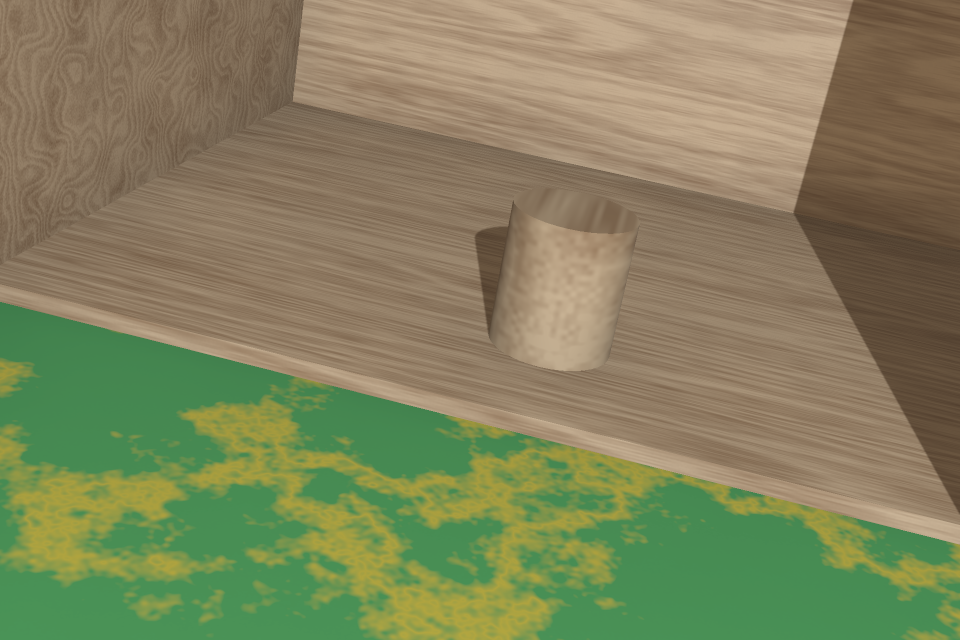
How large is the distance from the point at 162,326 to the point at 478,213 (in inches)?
7.30

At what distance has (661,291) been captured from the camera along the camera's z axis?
483mm

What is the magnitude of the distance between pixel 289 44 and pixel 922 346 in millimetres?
338

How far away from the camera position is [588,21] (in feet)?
1.983

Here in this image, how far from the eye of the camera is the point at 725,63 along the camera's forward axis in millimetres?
598

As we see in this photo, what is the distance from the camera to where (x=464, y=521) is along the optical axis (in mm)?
320

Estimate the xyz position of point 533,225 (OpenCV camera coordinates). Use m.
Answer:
(0.017, -0.029, 0.387)

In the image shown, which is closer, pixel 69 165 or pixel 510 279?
pixel 510 279

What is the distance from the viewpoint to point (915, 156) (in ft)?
1.951

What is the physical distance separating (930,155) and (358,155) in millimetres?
272

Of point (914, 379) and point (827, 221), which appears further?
point (827, 221)

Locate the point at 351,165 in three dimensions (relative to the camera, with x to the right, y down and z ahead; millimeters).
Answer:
(-58, -70, 566)

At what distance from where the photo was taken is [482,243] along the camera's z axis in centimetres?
49.9

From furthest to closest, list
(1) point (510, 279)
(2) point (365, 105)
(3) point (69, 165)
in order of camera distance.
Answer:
1. (2) point (365, 105)
2. (3) point (69, 165)
3. (1) point (510, 279)

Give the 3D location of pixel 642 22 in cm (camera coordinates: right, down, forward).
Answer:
(7.8, -14.3, 59.9)

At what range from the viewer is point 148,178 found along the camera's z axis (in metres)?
0.498

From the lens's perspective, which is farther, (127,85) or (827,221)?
(827,221)

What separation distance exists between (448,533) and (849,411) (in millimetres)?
162

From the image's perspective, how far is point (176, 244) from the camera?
44.4 cm

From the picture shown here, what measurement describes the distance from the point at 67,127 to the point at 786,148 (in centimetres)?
34.3

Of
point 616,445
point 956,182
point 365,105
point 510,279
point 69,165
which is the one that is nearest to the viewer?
point 616,445

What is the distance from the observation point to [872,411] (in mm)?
412

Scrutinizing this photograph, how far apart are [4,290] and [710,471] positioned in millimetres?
224
